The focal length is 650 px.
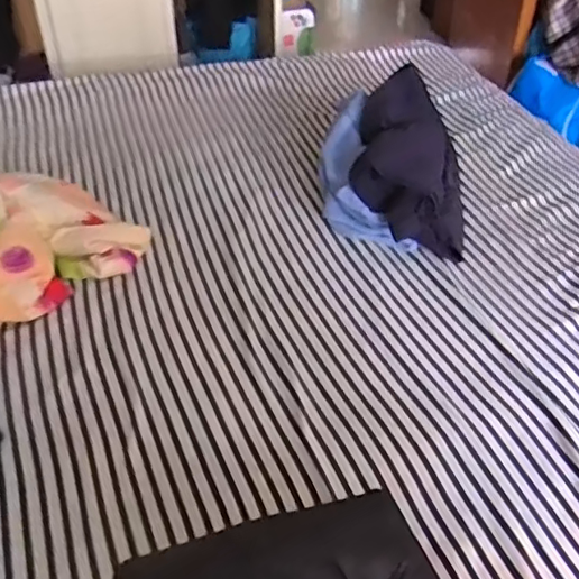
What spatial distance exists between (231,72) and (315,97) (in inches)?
11.45

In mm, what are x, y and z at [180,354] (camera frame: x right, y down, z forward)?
(-147, 87, 893)

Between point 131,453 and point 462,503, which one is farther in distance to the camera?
point 131,453

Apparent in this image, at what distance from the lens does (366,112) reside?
110.5cm

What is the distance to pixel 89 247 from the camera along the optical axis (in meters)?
1.01

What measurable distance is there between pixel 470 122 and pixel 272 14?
1.03 m

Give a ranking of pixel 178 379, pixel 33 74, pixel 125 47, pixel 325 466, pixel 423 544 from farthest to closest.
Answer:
pixel 33 74 > pixel 125 47 > pixel 178 379 > pixel 325 466 > pixel 423 544

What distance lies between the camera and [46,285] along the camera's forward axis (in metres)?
0.96

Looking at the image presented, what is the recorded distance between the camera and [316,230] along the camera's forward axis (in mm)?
1092

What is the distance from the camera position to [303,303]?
3.157ft

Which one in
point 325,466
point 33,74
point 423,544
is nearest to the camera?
point 423,544

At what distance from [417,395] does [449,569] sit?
0.23 metres

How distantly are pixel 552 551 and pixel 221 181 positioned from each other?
33.03 inches

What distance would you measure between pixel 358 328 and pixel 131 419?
327 mm

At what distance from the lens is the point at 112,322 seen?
0.94 metres

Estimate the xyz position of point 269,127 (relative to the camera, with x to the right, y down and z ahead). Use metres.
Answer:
(-0.042, -0.351, 1.416)

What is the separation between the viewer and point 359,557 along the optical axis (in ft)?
1.92

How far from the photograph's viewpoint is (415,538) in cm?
65.3

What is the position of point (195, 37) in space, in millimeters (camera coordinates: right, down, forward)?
(-299, -809, 2112)

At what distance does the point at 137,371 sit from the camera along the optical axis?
87.1cm

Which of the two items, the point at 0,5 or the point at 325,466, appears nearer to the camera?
the point at 325,466

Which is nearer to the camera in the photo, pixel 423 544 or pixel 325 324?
pixel 423 544

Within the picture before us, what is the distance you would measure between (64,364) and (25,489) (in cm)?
18.9
